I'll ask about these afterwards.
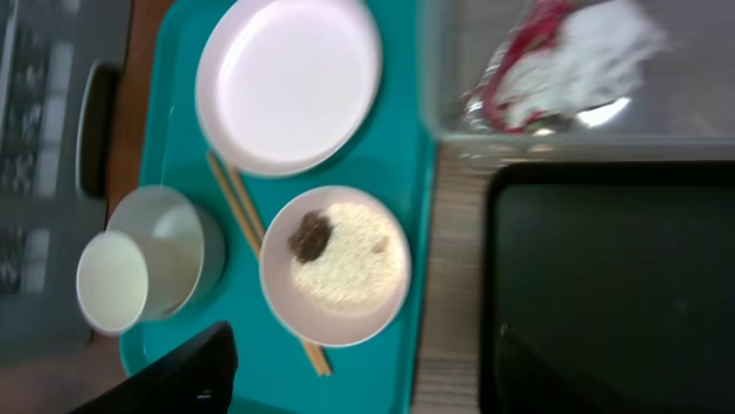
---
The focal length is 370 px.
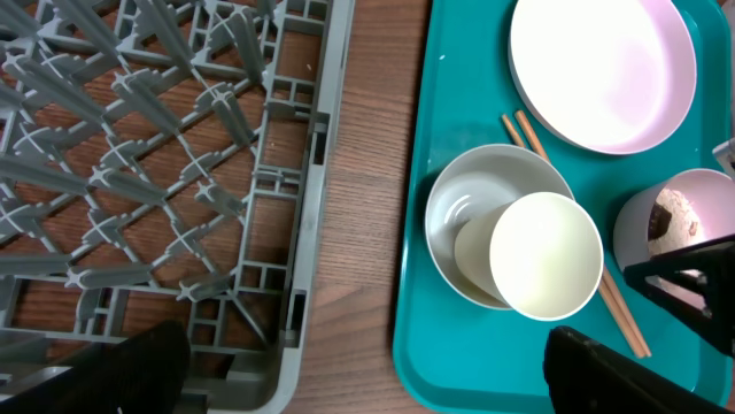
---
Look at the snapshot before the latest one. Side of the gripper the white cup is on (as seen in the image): left
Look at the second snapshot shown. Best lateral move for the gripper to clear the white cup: left.
